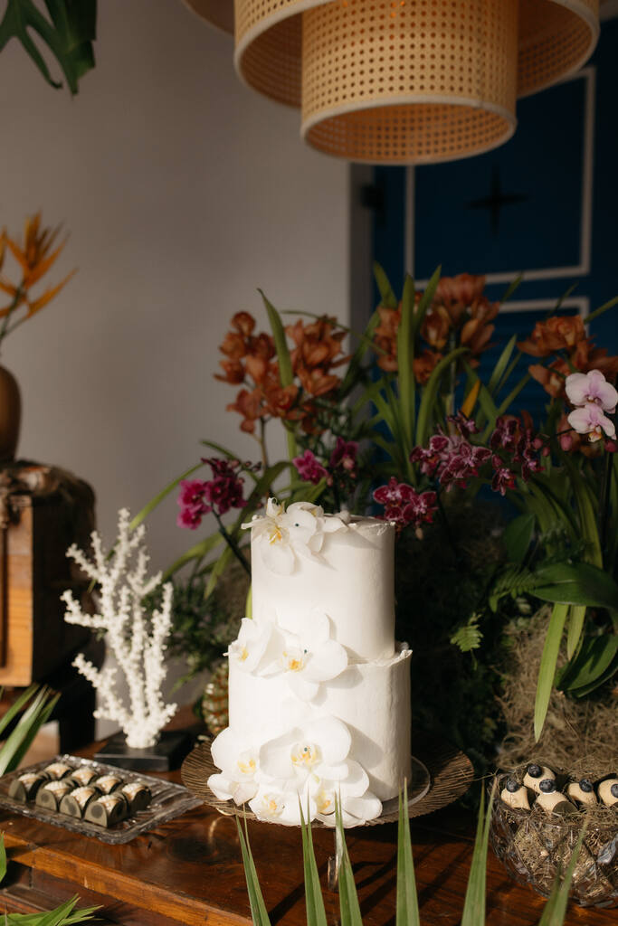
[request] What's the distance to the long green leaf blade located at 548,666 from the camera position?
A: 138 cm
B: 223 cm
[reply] A
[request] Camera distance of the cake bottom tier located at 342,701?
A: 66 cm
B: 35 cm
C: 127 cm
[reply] C
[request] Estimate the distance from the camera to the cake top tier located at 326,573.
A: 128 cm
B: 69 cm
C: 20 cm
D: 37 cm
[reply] A
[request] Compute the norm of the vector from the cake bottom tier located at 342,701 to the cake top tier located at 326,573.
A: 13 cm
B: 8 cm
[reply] A
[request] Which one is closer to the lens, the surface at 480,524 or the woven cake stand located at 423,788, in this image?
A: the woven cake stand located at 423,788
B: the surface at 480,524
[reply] A
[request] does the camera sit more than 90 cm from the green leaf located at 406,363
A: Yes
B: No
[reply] A
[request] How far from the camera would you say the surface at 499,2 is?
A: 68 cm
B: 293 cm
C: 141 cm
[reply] C
